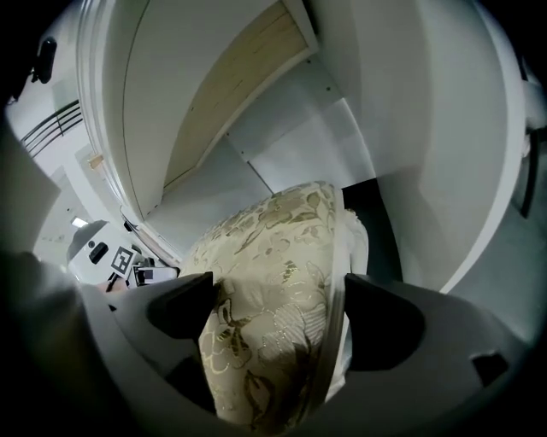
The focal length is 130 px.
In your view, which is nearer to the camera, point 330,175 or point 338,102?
point 338,102

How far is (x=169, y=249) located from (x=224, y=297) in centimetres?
45.9

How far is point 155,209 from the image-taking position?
349mm

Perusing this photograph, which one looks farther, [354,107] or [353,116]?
[353,116]

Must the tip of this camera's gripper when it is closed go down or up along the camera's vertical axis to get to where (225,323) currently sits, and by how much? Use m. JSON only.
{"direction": "down", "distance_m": 0.023}

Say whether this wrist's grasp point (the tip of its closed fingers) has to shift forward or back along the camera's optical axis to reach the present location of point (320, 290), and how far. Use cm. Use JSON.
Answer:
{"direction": "back", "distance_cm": 4.5}

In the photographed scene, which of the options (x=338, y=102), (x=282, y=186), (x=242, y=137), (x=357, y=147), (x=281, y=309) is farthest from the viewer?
(x=282, y=186)

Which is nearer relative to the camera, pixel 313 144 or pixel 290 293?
pixel 290 293

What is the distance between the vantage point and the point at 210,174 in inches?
21.50

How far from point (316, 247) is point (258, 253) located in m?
0.04

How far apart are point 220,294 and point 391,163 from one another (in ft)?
1.55

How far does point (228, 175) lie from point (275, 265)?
0.63 m

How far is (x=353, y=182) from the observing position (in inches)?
24.07

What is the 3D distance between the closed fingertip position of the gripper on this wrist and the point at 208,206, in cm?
49.9

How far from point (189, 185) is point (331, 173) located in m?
0.67

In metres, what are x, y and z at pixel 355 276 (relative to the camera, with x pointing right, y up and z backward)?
(0.048, -0.038, -0.067)

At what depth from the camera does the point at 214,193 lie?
0.54 meters

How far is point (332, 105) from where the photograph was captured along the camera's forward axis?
40.3cm

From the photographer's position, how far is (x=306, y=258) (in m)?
0.07

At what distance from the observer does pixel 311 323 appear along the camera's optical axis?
0.173ft

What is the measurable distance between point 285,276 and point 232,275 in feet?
0.16

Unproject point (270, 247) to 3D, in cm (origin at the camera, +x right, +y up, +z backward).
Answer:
(-0.4, -2.6, -9.6)

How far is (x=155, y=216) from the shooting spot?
34.4 centimetres

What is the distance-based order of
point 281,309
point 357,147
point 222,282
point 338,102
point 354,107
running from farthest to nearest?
point 357,147 → point 338,102 → point 354,107 → point 222,282 → point 281,309

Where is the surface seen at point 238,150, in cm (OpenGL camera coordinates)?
(-21.1, 36.5, -68.4)

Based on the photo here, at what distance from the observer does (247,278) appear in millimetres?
86

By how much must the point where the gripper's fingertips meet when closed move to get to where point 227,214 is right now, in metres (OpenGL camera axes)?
(-0.212, 0.050, -0.463)
